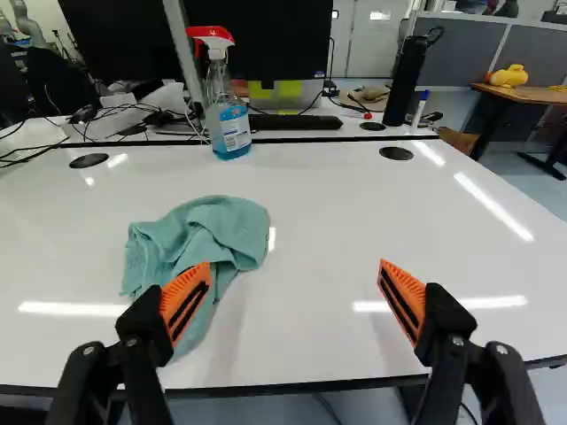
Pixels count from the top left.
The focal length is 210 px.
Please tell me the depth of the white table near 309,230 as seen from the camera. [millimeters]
about 341 millimeters
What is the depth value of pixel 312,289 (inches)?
about 10.2 inches
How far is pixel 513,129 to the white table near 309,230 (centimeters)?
about 326.2 centimeters
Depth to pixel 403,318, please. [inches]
about 5.4 inches
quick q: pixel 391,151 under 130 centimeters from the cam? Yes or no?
yes
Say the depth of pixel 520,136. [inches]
about 91.7 inches
